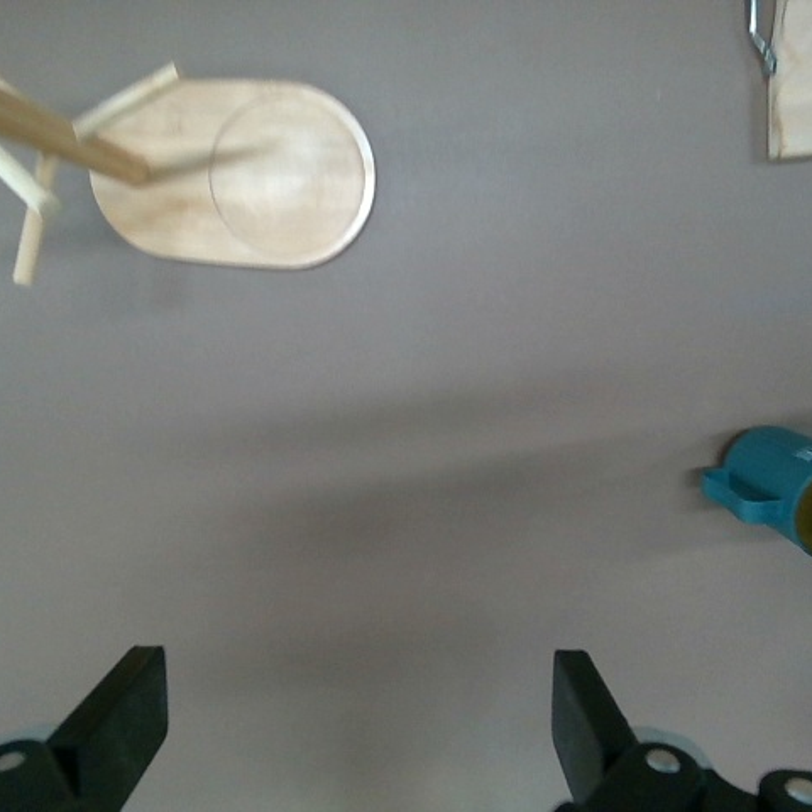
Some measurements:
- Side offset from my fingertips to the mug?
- 11.2 inches to the right
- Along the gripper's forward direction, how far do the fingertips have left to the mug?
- approximately 12.3 inches
